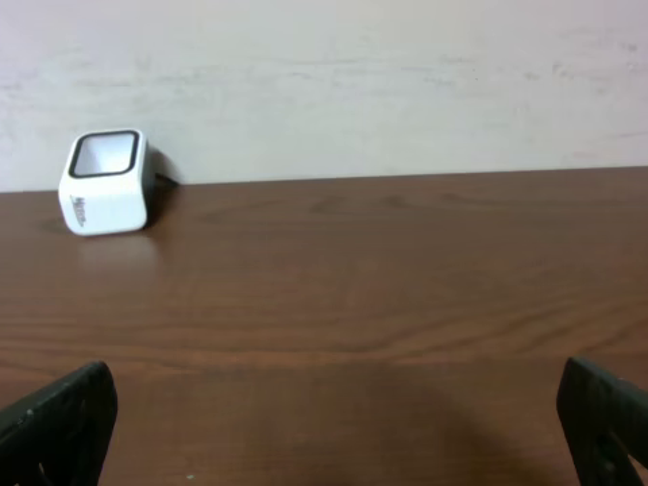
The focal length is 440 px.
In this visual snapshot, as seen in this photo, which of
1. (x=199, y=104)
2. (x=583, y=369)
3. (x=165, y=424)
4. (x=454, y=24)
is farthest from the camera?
(x=199, y=104)

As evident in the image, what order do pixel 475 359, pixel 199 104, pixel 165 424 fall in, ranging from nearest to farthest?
pixel 165 424, pixel 475 359, pixel 199 104

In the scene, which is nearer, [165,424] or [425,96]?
[165,424]

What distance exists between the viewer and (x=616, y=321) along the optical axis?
0.340m

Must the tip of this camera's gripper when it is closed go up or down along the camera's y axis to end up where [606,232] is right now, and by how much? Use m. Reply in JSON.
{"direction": "up", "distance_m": 0.045}

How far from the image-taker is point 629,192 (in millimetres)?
523

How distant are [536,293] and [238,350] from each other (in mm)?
255

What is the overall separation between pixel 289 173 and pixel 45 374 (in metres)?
0.363

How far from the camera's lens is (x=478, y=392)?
0.293 m

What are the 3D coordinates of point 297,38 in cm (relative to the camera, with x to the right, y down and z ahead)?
(-3.0, -23.6, 50.3)

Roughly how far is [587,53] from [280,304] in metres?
0.467

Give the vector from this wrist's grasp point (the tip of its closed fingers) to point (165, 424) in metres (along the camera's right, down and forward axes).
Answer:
(-0.104, 0.083, 0.190)

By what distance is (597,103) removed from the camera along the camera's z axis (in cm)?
53.9

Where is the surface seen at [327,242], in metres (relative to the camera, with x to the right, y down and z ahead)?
(0.004, -0.001, 0.460)

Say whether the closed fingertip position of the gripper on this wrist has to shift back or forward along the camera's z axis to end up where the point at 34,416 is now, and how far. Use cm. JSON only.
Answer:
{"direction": "back", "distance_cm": 2.3}

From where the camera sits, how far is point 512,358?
0.315 m

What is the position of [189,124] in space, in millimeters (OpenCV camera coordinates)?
(-170, -149, 556)

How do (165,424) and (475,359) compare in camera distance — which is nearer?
(165,424)

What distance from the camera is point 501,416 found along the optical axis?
276 millimetres

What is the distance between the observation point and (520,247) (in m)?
0.434

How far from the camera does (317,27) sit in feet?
1.631

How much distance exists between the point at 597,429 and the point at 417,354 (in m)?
0.247

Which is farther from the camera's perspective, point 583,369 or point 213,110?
point 213,110

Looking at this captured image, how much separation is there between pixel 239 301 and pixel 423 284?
0.538 feet

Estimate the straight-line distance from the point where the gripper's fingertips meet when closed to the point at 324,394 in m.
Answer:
0.214

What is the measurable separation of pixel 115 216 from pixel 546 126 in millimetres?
530

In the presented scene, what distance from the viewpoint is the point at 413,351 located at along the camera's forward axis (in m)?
0.326
